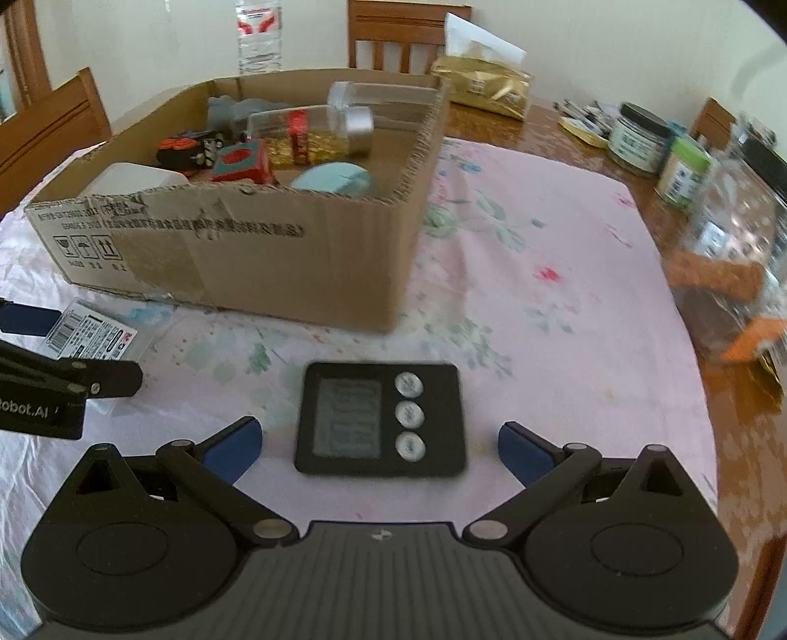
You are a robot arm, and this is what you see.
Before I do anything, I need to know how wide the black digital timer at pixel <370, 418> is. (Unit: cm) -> Around 6.8 centimetres across.
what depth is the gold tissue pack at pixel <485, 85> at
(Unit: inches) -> 14.5 inches or so.
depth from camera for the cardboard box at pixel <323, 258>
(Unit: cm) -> About 14.0 centimetres.
